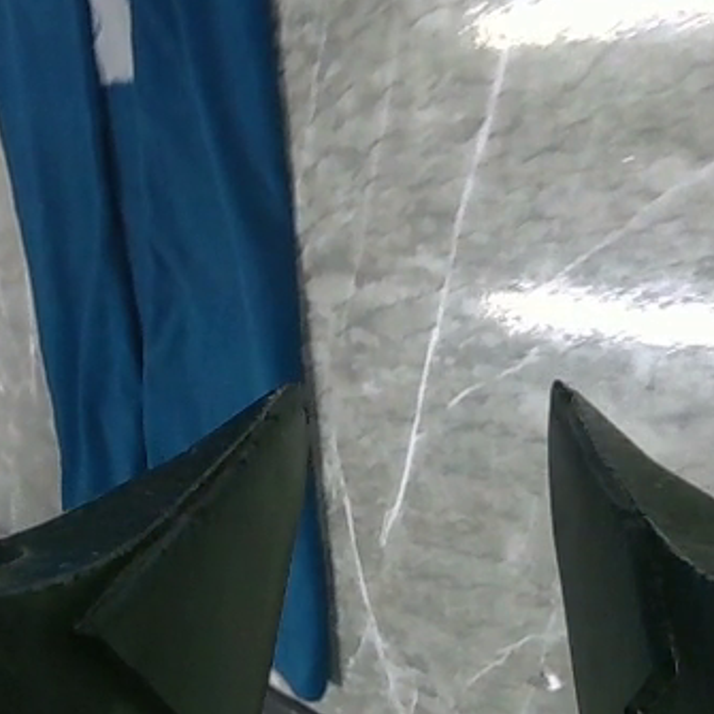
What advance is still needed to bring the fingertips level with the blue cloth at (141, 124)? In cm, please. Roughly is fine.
Looks like 21 cm.

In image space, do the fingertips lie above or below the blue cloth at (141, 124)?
In the image, the fingertips are below the blue cloth at (141, 124).

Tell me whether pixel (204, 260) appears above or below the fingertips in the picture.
Pixel (204, 260) appears above the fingertips in the picture.

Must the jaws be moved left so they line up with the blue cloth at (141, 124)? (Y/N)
Y

